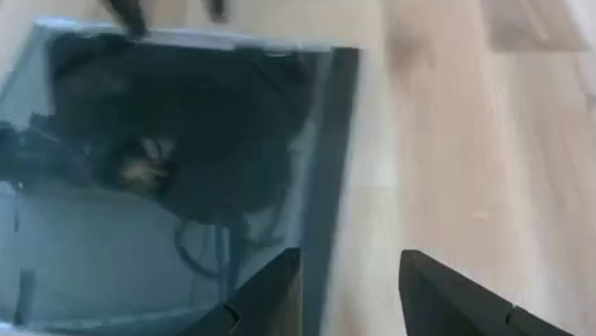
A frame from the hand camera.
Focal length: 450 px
**Question:** What's the distance from my viewpoint to the spot at (388,163)? Reply in plain English.
**Answer:** From the viewpoint of this photo, the spot at (388,163) is 15.9 cm away.

**Question:** how far the spot at (300,25) from the spot at (59,247)
Reply in plain English.
**Answer:** The Euclidean distance from the spot at (300,25) to the spot at (59,247) measures 12.5 cm.

**Question:** In terms of distance from the camera, does the spot at (465,58) exceed the spot at (59,247)? Answer yes or no.
**Answer:** yes

